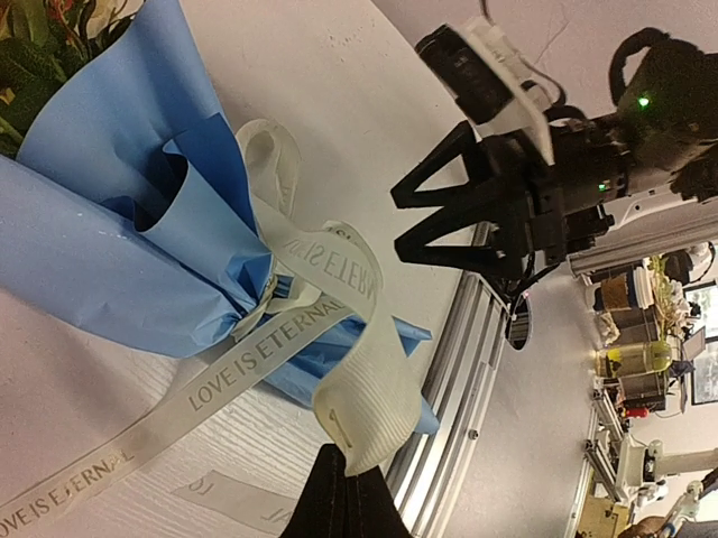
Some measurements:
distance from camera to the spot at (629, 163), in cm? approx. 18.8 centimetres
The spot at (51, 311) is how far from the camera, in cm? approx. 13.8 centimetres
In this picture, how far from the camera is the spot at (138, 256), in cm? approx. 14.9 centimetres
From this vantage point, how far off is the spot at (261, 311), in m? approx. 0.207 metres
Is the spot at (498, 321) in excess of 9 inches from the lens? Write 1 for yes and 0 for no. 1
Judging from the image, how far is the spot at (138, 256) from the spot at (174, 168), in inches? approx. 2.6 inches
